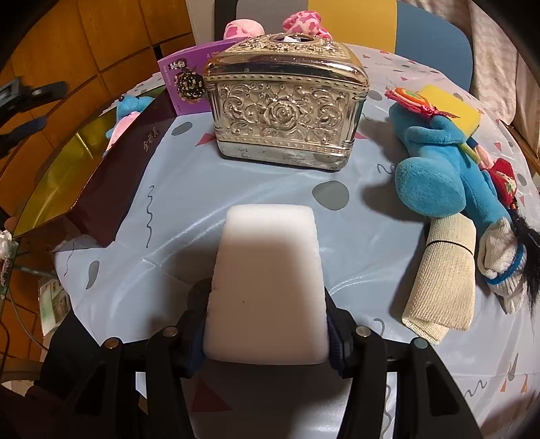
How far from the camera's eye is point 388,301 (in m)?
0.11

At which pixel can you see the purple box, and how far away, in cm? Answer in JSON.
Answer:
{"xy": [182, 81], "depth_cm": 20.8}

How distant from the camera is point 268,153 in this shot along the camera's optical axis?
0.17m

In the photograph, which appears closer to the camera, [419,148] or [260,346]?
[260,346]

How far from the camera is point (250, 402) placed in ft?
0.30

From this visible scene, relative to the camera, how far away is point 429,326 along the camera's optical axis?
0.296 ft

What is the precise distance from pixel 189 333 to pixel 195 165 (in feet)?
0.54

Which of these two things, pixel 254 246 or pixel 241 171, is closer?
pixel 254 246

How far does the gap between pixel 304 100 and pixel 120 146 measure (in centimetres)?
17.2

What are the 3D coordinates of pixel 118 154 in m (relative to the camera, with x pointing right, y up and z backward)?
(-0.141, 0.079, -0.153)

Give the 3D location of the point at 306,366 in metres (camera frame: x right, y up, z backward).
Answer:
(0.023, -0.074, -0.100)

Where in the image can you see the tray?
(51,176)

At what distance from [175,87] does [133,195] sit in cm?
17.0

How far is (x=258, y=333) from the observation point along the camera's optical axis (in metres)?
0.08

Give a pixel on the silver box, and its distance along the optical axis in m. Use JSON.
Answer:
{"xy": [287, 105], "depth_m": 0.125}

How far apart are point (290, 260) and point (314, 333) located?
0.04m

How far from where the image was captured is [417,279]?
107 mm

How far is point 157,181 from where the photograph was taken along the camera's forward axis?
0.19 metres

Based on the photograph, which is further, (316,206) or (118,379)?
(316,206)

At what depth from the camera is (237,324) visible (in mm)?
86
